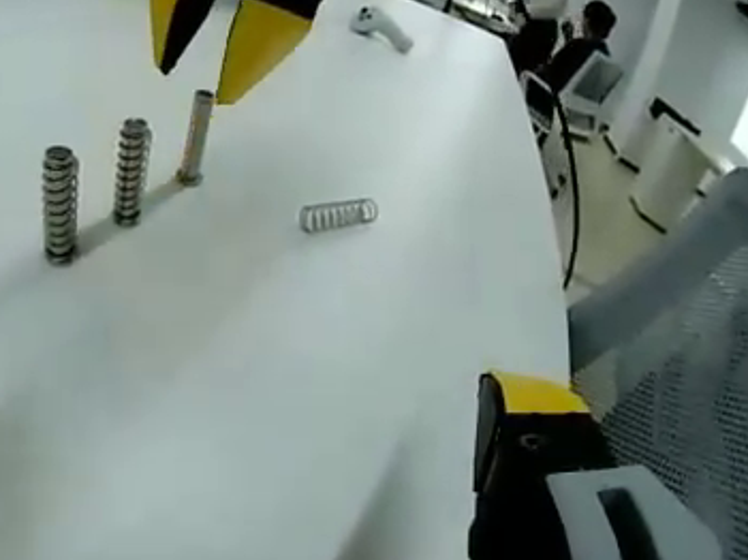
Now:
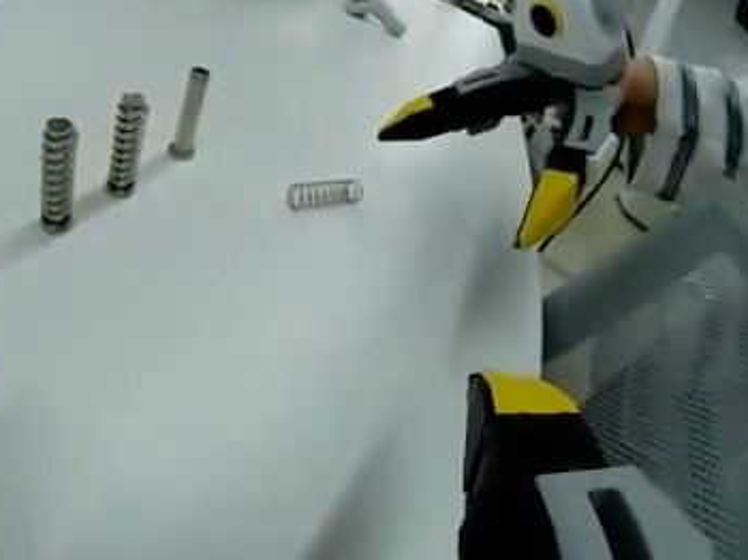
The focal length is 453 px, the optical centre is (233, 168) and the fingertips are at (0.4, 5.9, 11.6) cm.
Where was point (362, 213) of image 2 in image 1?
[376, 232]
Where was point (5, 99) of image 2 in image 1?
[6, 130]
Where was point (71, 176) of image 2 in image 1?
[74, 206]
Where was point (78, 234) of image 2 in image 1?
[83, 264]
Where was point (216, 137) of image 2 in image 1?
[223, 162]
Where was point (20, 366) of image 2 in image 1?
[22, 388]
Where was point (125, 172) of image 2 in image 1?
[130, 200]
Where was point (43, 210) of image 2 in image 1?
[47, 242]
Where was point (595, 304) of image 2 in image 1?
[620, 311]
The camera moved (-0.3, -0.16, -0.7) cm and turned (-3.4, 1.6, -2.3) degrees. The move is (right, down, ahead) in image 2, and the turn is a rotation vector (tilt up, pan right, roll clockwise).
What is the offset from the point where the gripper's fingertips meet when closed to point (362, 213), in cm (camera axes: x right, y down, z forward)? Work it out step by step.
In image 1: (376, 232)
Lens distortion: small
Without the rotation = (376, 232) rotated by (3.4, -1.6, 2.3) degrees = (359, 210)
Parallax in x = 359 − 362 = -3 px, too small to triangulate
Depth by eye ≈ 28.8 cm
Right of the camera ≈ 8.5 cm
Down from the camera ≈ 2.9 cm
Offset = (right, down, depth) − fingertips = (8.5, 2.9, 28.8) − (0.4, 5.9, 11.6) = (8.1, -3.0, 17.2) cm
Between the fingers? no
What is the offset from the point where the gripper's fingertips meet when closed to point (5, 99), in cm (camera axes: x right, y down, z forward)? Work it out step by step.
In image 1: (6, 130)
Lens distortion: too large to triangulate
Depth by eye ≈ 28.7 cm
Right of the camera ≈ -16.0 cm
Down from the camera ≈ -4.9 cm
Offset = (right, down, depth) − fingertips = (-16.0, -4.9, 28.7) − (0.4, 5.9, 11.6) = (-16.4, -10.8, 17.1) cm
Between the fingers? no
